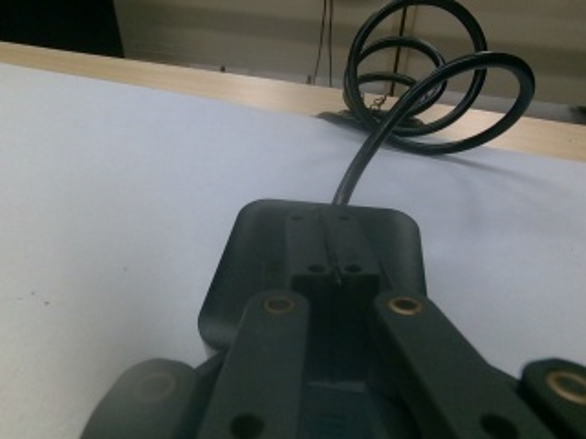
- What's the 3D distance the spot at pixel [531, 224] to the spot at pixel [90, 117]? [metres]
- 0.317 metres
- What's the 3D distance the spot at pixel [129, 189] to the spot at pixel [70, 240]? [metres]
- 0.049 metres
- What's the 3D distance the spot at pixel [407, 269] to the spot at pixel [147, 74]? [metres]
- 0.413 metres
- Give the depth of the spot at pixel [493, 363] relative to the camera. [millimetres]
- 155 millimetres
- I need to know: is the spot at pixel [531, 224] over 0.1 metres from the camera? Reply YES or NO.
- YES
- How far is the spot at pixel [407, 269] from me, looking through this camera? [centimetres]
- 9.3 centimetres
